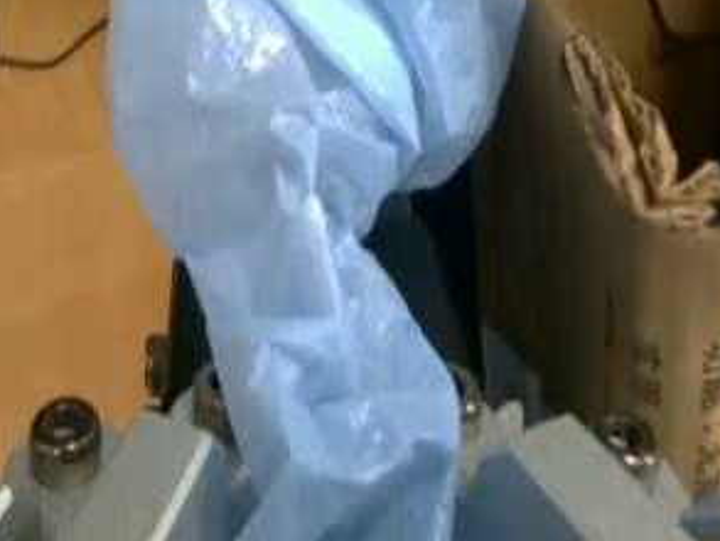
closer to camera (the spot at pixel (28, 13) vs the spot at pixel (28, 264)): The spot at pixel (28, 264).
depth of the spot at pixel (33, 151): 92.0 cm.
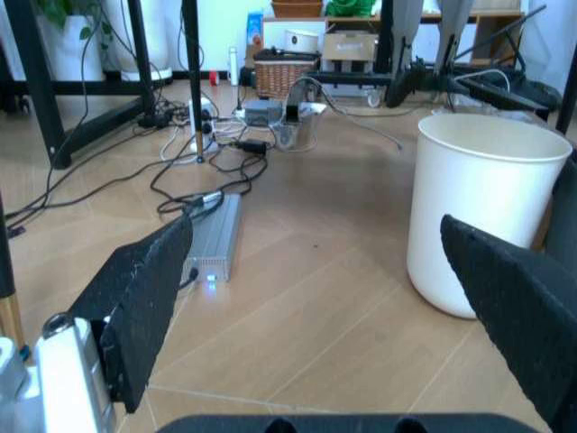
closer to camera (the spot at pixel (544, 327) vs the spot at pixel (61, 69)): The spot at pixel (544, 327).
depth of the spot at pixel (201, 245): 65.1 cm.
